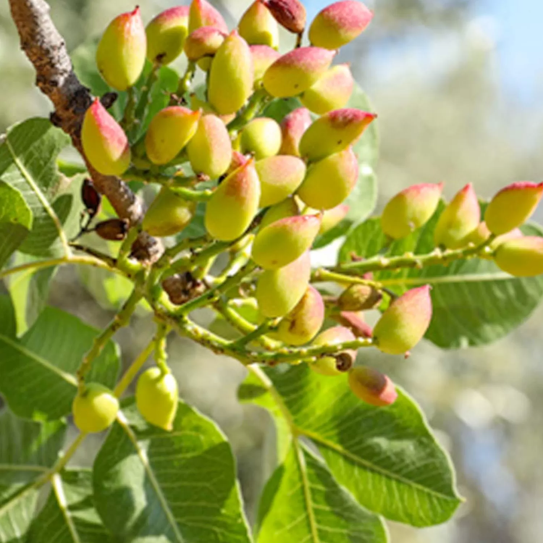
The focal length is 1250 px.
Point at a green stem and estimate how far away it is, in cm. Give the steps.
Pixel: (411, 259)
Endpoints: (329, 271), (491, 251)
Apparent span = √((491 − 329)² + (271 − 251)²) = 163 px
True span ≈ 4.4 cm
Distance from the camera = focal length × true span / apparent span = 1250 × 4.4 / 163 = 33.7 cm
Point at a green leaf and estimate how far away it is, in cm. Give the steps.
Pixel: (370, 445)
Endpoints: (269, 369), (454, 510)
Apparent span = √((454 − 269)² + (510 − 369)²) = 233 px
True span ≈ 7.0 cm
Distance from the camera = focal length × true span / apparent span = 1250 × 7.0 / 233 = 37.6 cm
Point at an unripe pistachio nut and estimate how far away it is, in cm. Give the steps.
Pixel: (122, 50)
Endpoints: (116, 88), (136, 7)
Apparent span = √((136 − 116)² + (88 − 7)²) = 83 px
True span ≈ 2.0 cm
Distance from the camera = focal length × true span / apparent span = 1250 × 2.0 / 83 = 30.1 cm
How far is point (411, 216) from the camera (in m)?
0.346
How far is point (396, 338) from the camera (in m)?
0.297
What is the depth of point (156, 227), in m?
0.298
